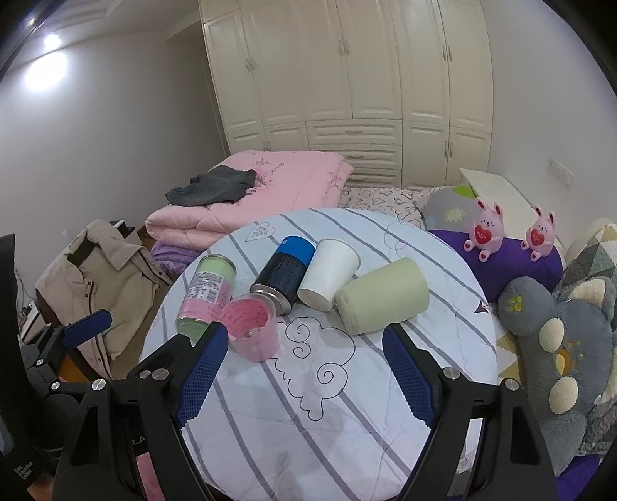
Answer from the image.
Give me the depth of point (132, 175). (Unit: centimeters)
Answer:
Somewhere near 188.7 cm.
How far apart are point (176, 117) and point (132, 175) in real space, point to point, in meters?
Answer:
approx 1.012 m
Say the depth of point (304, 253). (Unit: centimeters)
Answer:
About 35.0 cm from the camera.
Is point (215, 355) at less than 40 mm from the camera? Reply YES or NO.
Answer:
NO
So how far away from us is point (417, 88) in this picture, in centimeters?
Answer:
Around 125.2 cm.
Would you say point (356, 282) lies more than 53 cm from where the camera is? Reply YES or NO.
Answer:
NO
